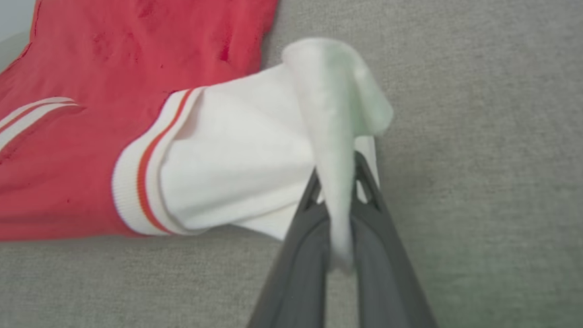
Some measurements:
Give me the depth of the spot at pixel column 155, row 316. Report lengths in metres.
The distance between the lens and the spot at pixel column 155, row 316 is 0.146 metres.

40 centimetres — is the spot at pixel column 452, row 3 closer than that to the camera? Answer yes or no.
yes

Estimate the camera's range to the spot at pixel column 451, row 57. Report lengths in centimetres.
In camera coordinates, the spot at pixel column 451, row 57 has a depth of 14.6 centimetres.

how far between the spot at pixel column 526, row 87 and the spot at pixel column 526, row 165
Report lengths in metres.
distance from the spot at pixel column 526, row 87 to the spot at pixel column 526, row 165 is roughly 0.037 metres

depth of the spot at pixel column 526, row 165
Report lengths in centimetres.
The range from the camera to the spot at pixel column 526, row 165 is 11.2 centimetres.

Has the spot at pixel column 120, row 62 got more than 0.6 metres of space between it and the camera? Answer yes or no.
no

